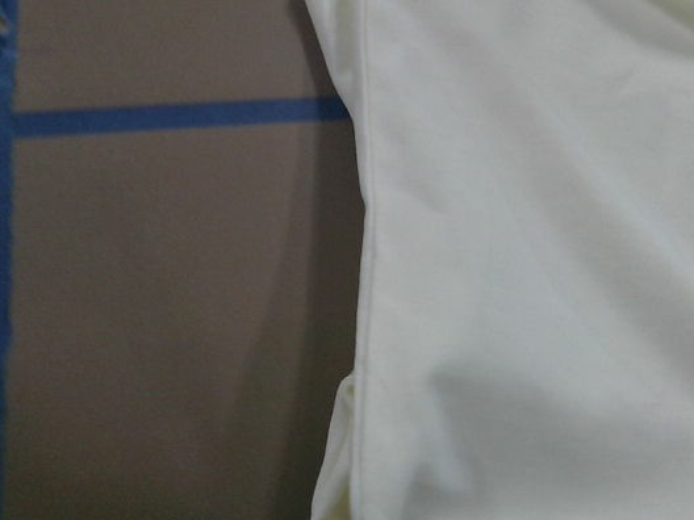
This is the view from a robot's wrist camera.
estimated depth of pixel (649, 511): 198 millimeters
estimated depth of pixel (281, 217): 215 millimeters
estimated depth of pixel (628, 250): 220 millimeters
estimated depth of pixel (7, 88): 217 millimeters
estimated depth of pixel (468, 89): 238 millimeters
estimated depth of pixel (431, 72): 239 millimeters
